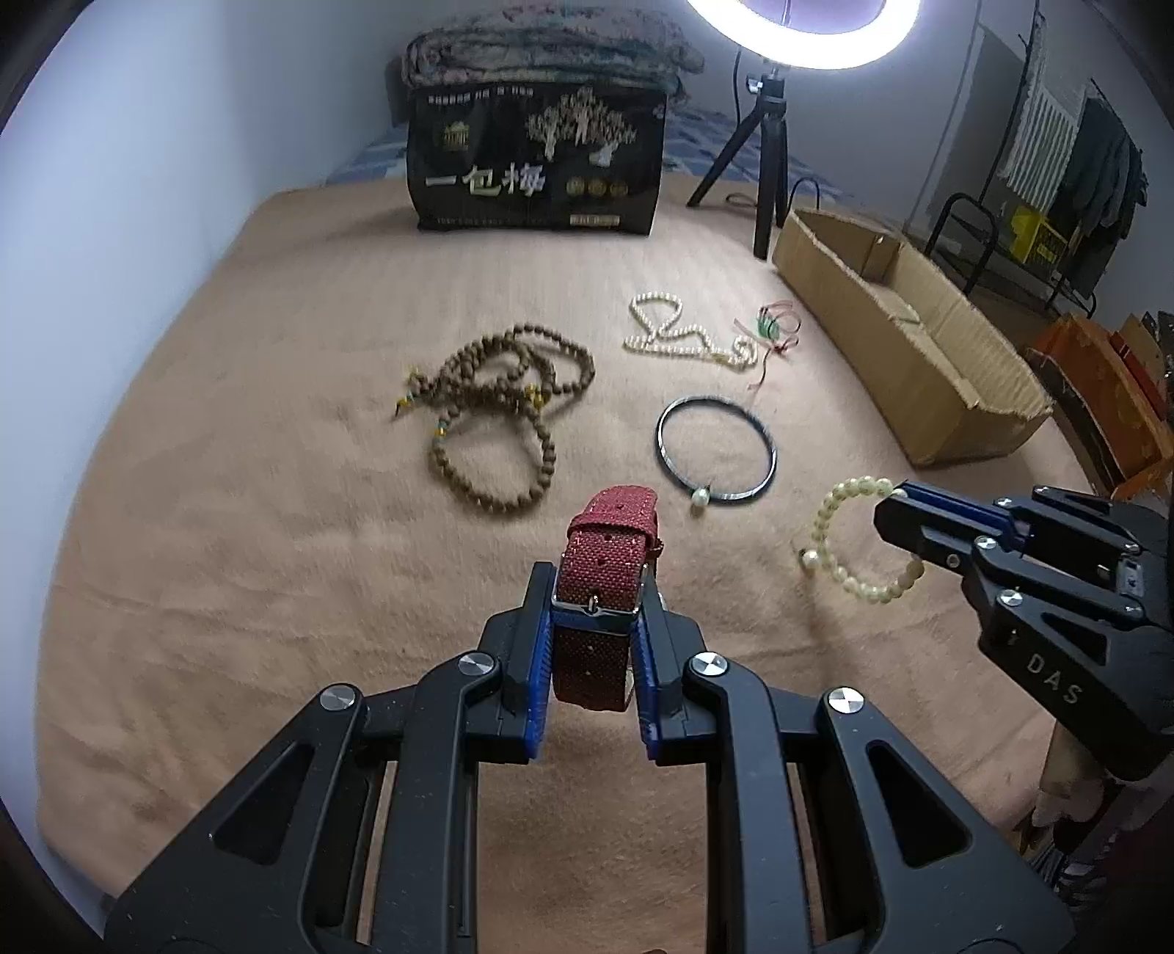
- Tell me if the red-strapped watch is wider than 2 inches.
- No.
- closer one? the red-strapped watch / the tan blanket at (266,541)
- The red-strapped watch.
